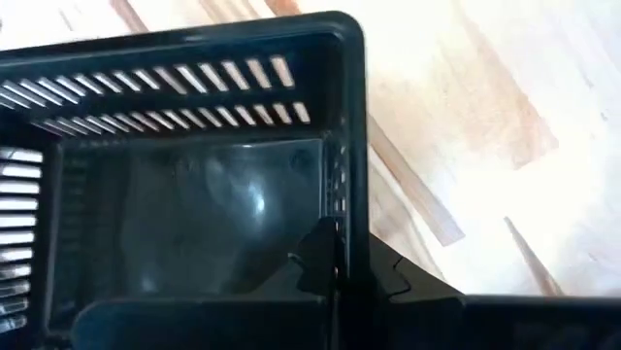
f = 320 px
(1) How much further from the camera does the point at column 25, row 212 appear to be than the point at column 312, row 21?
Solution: 9.0 cm.
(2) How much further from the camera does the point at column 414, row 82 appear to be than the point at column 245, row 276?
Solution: 2.7 cm.
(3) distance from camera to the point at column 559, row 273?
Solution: 19.2 cm.
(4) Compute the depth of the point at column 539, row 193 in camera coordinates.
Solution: 18.5 cm.
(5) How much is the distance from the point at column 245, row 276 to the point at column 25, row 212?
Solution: 13.2 cm.
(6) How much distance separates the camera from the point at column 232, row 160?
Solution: 17.3 cm.
